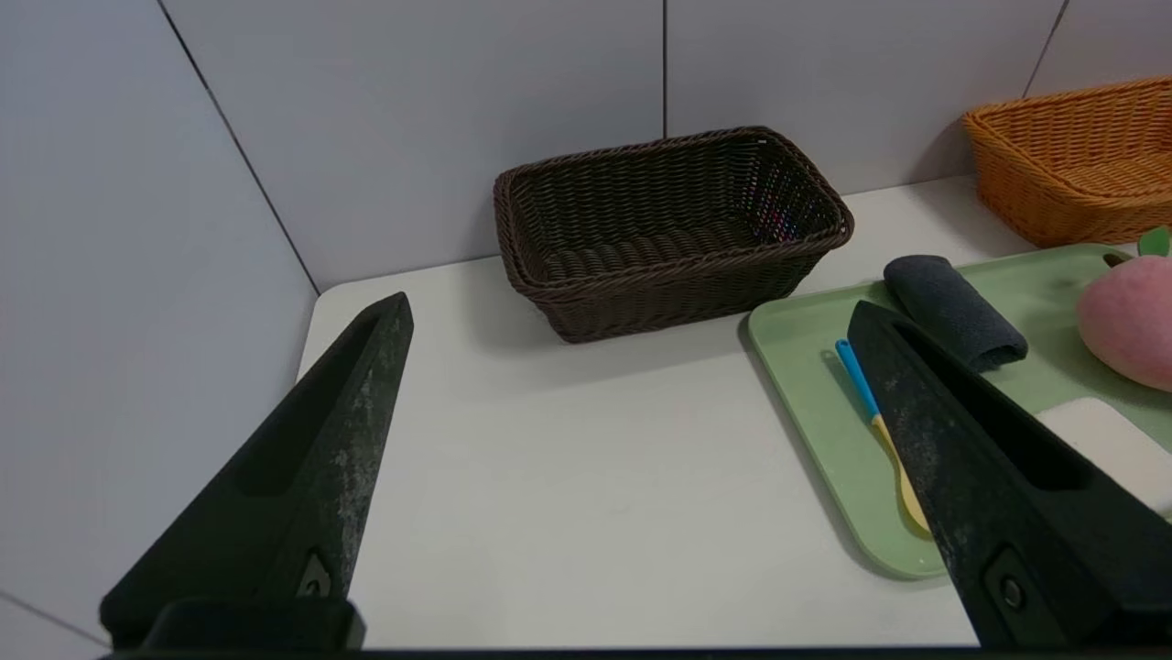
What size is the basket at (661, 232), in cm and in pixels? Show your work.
Actual size ≈ 29.6 cm
Edges: (504, 261), (842, 201)
Apparent size = sqrt((842 - 504)^2 + (261 - 201)^2) = 343 px
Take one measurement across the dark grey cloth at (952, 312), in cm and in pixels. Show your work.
Actual size ≈ 12.4 cm
Edges: (898, 258), (1003, 363)
Apparent size = sqrt((1003 - 898)^2 + (363 - 258)^2) = 148 px
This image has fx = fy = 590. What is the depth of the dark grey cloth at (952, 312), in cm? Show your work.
Distance = focal length * actual size / apparent size = 590 * 12.4 / 148 = 49.4 cm
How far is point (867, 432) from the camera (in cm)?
45.6
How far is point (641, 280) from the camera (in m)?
0.467
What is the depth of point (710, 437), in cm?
46.8
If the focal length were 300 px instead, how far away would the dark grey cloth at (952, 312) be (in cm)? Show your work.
Distance = focal length * actual size / apparent size = 300 * 12.4 / 148 = 25.1 cm
